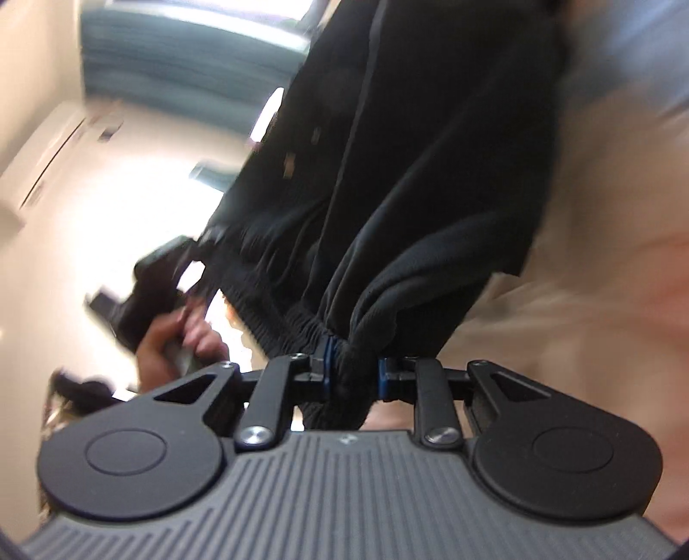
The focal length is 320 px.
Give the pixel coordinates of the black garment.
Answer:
[421, 172]

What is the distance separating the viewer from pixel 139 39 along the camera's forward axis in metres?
1.223

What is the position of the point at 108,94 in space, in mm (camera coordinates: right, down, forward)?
(-1726, -1247, 1518)

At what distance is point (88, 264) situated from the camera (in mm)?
1296

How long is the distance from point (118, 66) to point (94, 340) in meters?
1.711

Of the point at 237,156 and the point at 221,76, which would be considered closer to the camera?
the point at 221,76

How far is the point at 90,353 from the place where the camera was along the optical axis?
3.858 feet

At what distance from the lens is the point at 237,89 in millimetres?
1627

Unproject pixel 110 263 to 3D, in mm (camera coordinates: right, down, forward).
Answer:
(-1288, -37, 1364)

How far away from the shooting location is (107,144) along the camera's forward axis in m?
1.511

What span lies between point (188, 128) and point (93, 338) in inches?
57.06

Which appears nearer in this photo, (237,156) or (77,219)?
(77,219)

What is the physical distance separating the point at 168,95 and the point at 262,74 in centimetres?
68.9

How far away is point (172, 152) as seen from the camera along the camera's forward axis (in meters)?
1.709

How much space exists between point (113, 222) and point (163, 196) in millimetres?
345

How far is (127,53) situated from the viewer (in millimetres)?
1286

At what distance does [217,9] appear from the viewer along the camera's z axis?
124.2cm

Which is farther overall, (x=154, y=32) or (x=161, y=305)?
(x=154, y=32)
